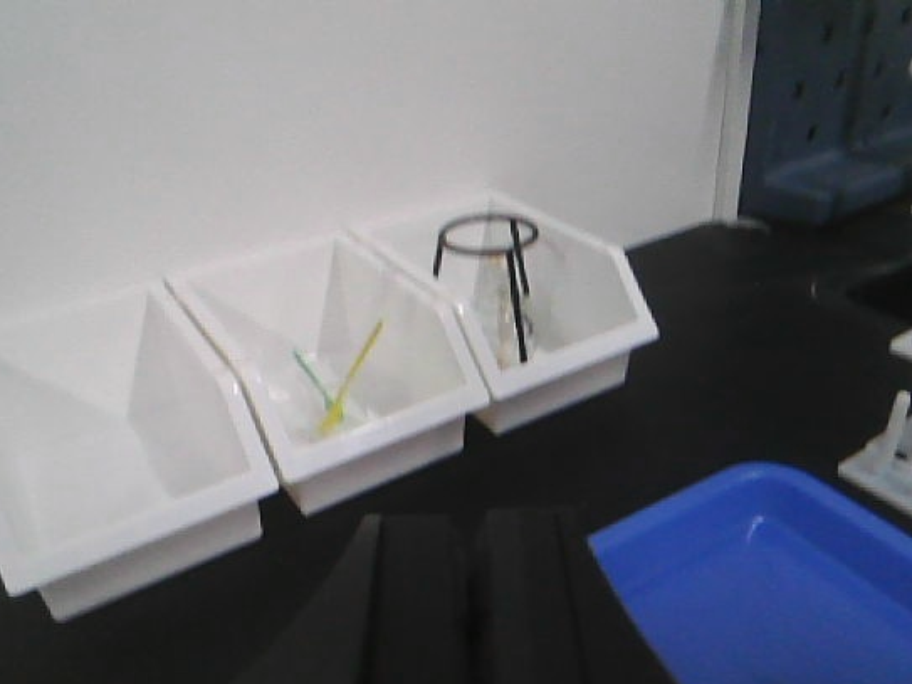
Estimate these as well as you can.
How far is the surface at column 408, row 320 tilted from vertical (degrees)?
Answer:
9
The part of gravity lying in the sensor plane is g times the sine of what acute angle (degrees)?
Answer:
61
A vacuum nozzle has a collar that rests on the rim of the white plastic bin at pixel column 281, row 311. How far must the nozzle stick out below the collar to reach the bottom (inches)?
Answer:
3.9
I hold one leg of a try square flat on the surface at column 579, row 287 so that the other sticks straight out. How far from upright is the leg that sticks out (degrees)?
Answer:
86
